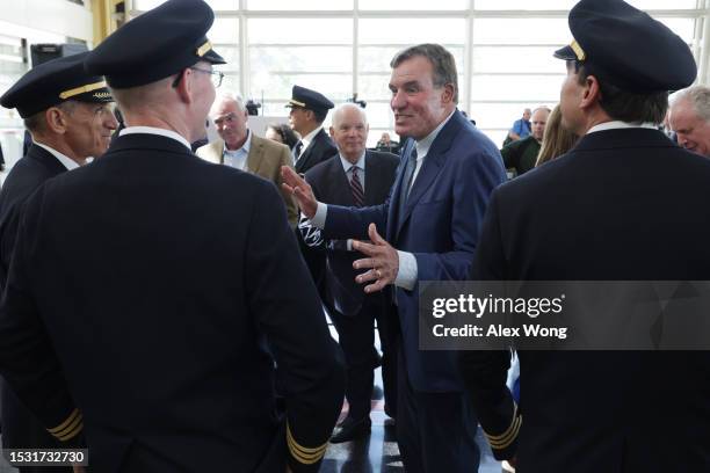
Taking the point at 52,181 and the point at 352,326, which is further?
the point at 352,326

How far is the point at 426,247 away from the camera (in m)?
2.01

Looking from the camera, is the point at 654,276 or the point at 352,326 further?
the point at 352,326

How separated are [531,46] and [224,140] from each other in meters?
11.0

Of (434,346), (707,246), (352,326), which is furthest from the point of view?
(352,326)

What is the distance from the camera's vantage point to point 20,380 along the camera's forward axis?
1.36 meters

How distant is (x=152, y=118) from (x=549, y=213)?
805mm

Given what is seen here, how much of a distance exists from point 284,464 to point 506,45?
13433mm

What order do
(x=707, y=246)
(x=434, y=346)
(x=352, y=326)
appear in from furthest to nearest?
(x=352, y=326), (x=434, y=346), (x=707, y=246)

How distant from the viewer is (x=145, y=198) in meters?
1.14

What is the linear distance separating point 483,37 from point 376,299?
1143 cm

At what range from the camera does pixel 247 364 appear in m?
1.24

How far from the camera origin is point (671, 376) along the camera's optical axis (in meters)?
1.16

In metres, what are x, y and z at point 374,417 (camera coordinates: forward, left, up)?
(3.61, -0.11, -1.09)

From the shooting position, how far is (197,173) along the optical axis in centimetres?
117

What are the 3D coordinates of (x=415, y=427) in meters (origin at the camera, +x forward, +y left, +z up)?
(2.16, -0.22, -0.69)

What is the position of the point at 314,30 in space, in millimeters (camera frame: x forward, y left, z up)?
(13422, 894, 4599)

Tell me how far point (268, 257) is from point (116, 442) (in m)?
0.48

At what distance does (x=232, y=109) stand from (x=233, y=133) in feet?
0.50

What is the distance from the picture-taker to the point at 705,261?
1.13m

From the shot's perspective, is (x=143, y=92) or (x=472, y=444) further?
(x=472, y=444)

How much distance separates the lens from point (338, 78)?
13.5 m

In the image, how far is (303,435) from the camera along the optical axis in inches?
50.8
